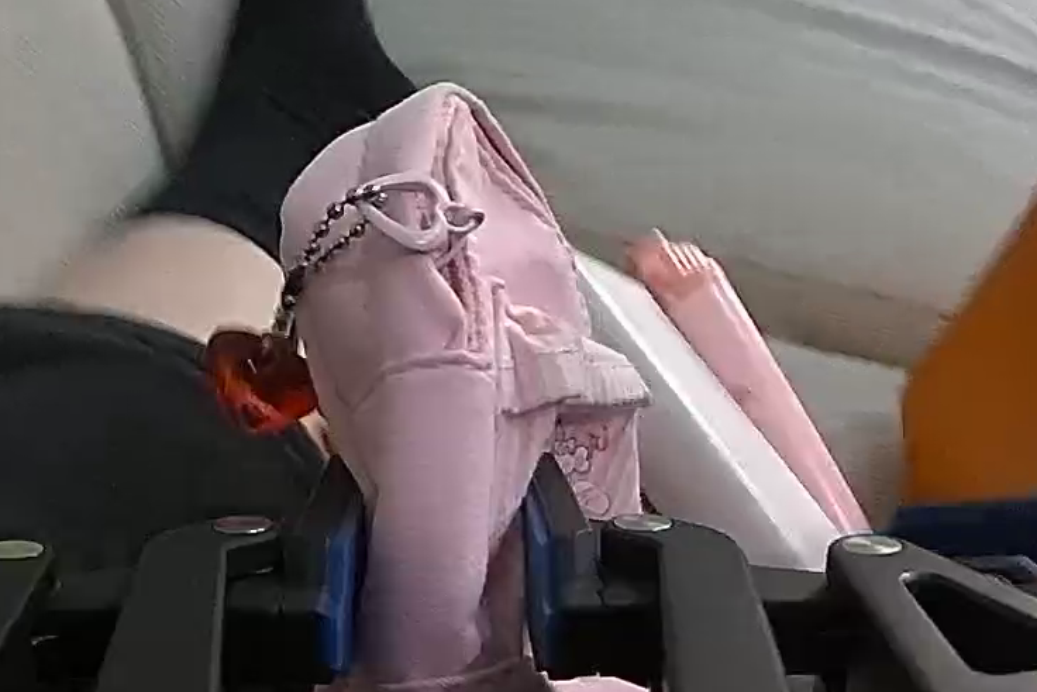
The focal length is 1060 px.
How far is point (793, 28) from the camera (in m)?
0.58
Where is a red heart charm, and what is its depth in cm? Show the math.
Pixel: (262, 377)
Endpoints: (238, 330), (283, 432)
Apparent size = √((283 − 238)² + (432 − 330)²) = 111 px
Actual size ≈ 1.7 cm
Distance = focal length × actual size / apparent size = 1060 × 1.7 / 111 = 16.2 cm
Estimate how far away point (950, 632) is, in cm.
8.3
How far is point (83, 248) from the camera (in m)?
0.35
